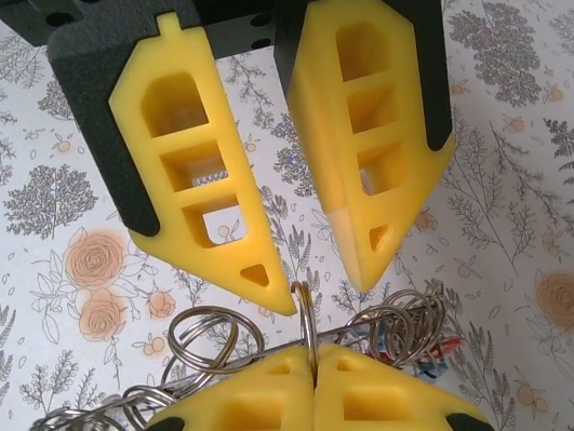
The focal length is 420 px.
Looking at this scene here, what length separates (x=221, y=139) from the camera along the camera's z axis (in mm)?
79

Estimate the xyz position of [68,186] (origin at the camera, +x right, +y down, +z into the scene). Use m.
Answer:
(-0.162, -0.022, 0.320)

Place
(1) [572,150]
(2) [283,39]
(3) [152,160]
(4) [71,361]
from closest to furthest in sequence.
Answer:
(3) [152,160] < (2) [283,39] < (4) [71,361] < (1) [572,150]

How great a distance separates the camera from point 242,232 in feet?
1.02

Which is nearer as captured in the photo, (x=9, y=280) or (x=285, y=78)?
(x=285, y=78)

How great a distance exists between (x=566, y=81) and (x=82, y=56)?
44.3 centimetres

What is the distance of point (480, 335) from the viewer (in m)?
0.29

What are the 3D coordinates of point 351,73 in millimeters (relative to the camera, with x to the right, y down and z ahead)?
(15, -32, 93)

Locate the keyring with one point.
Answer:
[305,317]

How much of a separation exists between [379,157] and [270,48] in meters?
0.32

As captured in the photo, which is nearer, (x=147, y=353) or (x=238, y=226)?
(x=147, y=353)

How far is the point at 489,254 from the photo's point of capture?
1.023 ft

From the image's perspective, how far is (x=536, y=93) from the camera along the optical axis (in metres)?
0.38

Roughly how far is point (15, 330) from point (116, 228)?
0.09 m

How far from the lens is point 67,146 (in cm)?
33.3

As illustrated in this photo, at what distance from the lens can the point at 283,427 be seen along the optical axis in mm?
61

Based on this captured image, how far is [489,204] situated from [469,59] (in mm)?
151

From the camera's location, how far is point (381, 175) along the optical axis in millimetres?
102
